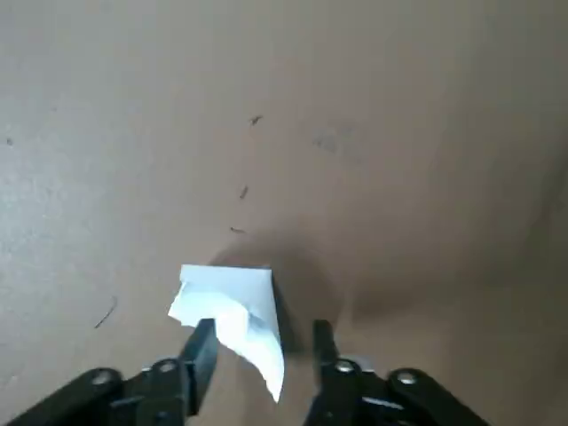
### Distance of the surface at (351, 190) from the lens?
roughly 6.7 in

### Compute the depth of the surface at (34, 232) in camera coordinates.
roughly 6.8 in

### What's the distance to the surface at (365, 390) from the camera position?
roughly 3.8 in

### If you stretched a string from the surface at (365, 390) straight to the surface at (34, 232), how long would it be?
roughly 6.8 in

